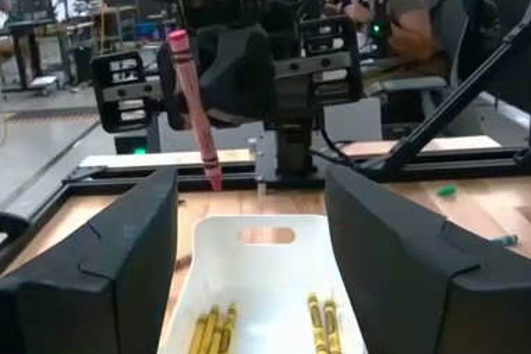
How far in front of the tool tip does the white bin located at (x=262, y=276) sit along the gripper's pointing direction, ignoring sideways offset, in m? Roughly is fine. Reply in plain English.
The axial distance from the jaws to the white bin located at (x=262, y=276) is 0.27 m.
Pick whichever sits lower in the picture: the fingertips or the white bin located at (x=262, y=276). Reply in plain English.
In the picture, the white bin located at (x=262, y=276) appears lower than the fingertips.
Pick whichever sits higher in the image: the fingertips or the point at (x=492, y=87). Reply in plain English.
In the image, the point at (x=492, y=87) appears higher than the fingertips.
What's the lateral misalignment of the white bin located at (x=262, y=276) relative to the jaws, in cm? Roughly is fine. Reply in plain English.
With respect to the gripper tips, the lateral displacement of the white bin located at (x=262, y=276) is 4 cm to the right.
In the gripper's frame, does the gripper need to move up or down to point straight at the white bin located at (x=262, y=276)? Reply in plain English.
For pointing at the white bin located at (x=262, y=276), the required vertical shift in the gripper's frame is down.
